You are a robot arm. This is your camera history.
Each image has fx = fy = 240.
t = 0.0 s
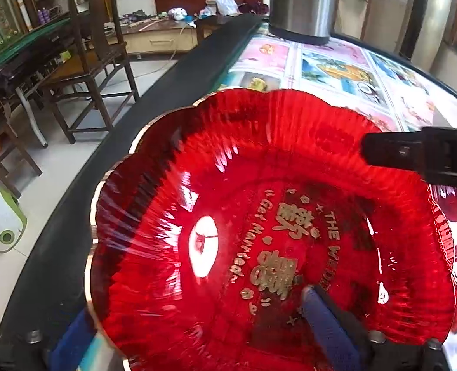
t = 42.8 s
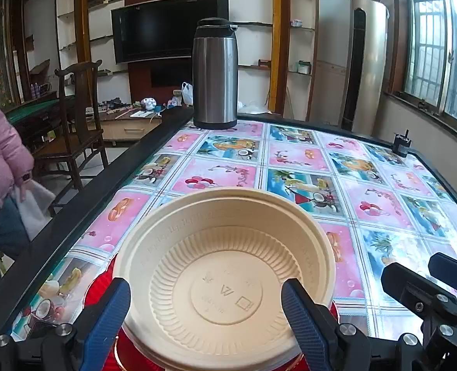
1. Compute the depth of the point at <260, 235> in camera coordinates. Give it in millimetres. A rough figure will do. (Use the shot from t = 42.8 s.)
Around 197 mm.
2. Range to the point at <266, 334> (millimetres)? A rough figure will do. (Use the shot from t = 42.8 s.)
That's 134 mm.
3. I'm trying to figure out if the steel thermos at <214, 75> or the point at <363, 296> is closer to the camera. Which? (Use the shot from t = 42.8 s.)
Looks like the point at <363, 296>.
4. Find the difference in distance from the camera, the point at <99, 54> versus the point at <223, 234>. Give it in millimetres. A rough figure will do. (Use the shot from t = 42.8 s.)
The gap is 2053 mm.
